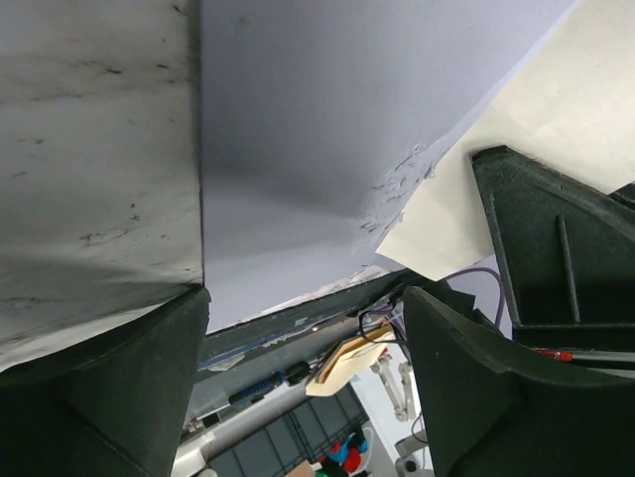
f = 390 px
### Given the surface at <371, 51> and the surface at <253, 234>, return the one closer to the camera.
The surface at <371, 51> sits closer.

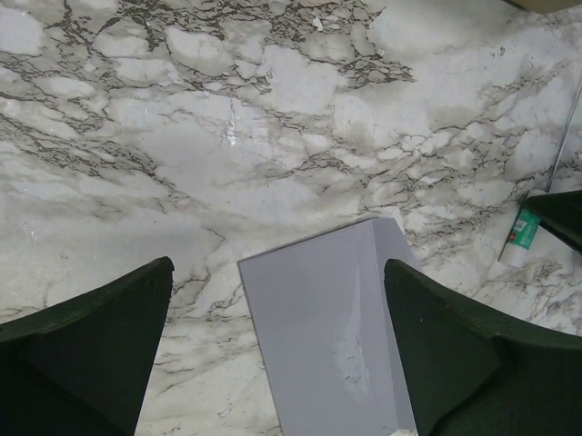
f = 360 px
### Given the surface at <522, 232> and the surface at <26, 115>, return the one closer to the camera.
The surface at <26, 115> sits closer.

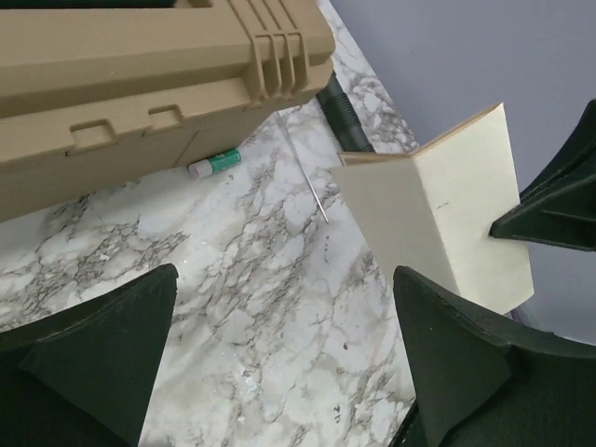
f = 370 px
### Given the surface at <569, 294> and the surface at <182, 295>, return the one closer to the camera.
The surface at <182, 295> sits closer.

